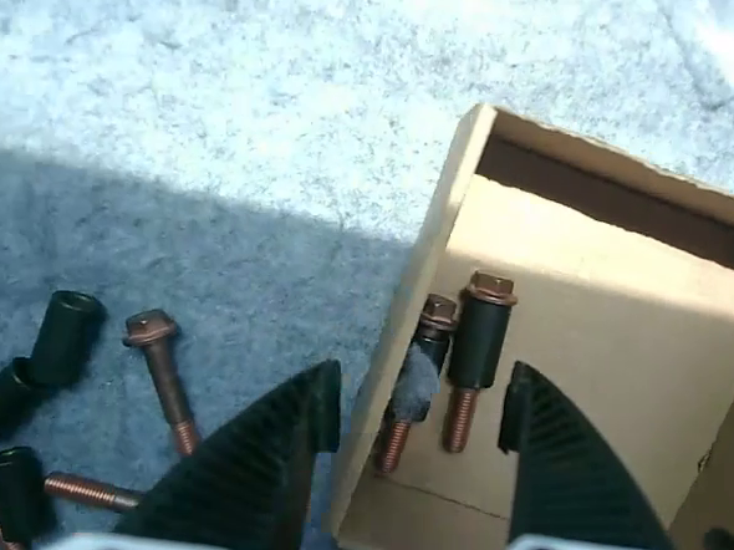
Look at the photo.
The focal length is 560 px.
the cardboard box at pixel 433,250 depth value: 7 inches.
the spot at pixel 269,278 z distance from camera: 9 inches.
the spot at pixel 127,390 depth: 9 inches.
